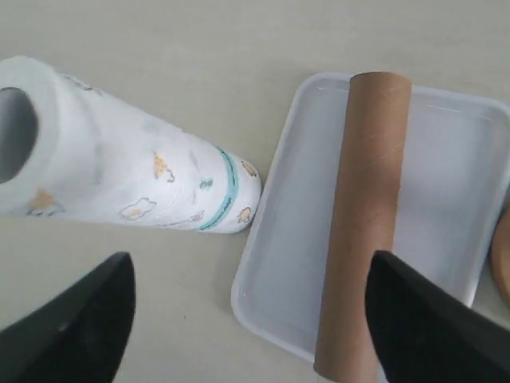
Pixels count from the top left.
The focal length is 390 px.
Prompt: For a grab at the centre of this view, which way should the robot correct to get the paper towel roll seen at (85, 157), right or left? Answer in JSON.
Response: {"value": "left"}

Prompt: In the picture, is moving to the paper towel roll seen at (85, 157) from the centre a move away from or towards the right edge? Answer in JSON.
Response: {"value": "away from"}

